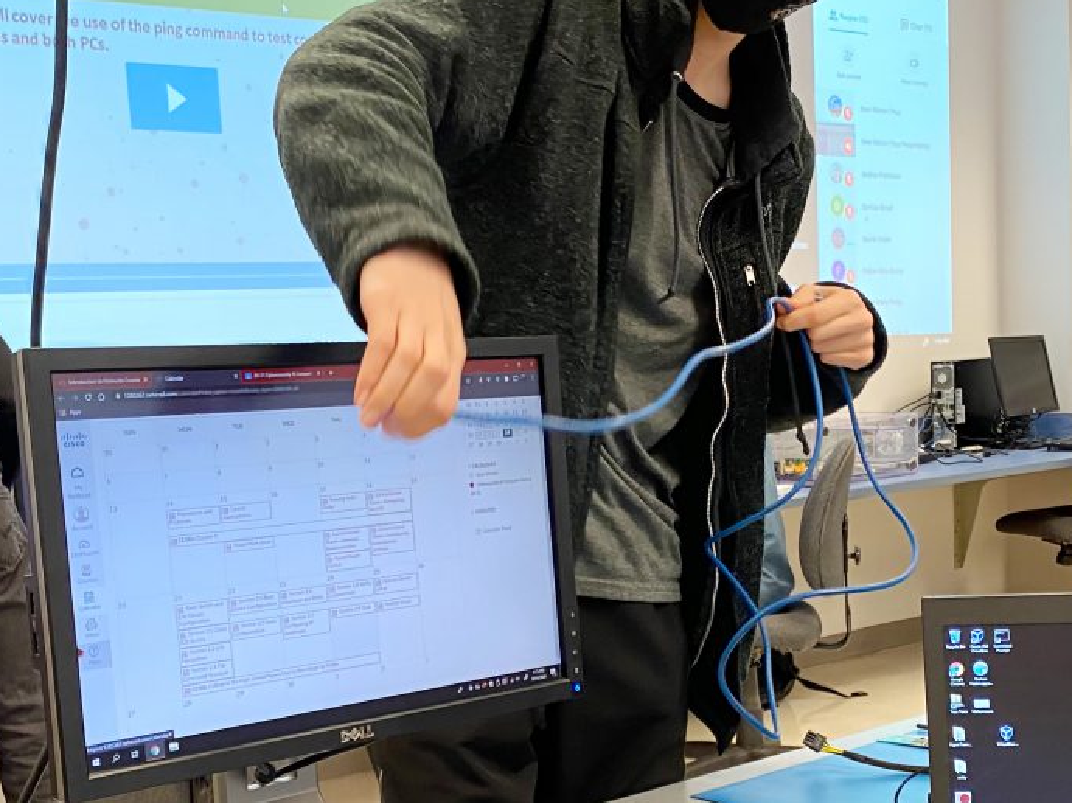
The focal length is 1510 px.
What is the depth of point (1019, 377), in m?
5.492
